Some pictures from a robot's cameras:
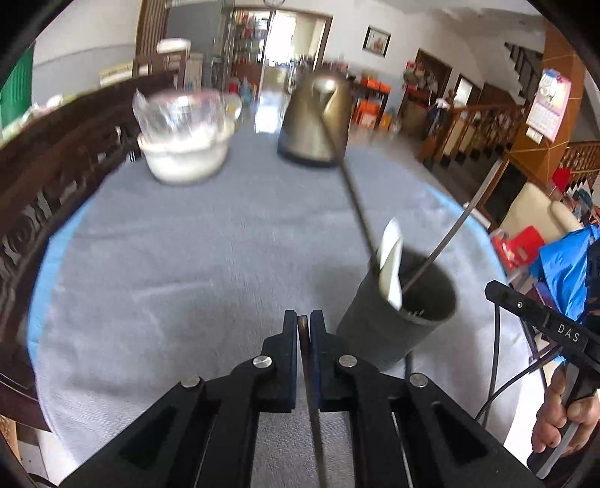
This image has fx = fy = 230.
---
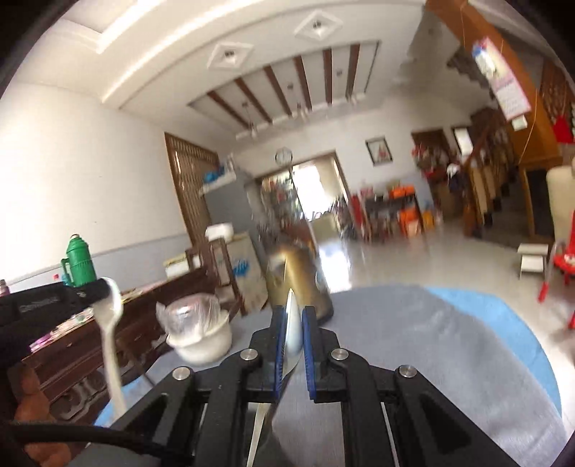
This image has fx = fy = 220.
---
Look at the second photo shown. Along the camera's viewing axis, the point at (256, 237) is 2922 mm out.
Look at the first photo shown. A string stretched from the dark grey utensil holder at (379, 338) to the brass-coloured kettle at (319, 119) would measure 399 mm.
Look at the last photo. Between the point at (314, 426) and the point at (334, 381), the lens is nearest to the point at (334, 381).
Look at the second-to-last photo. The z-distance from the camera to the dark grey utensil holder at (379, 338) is 151 mm.
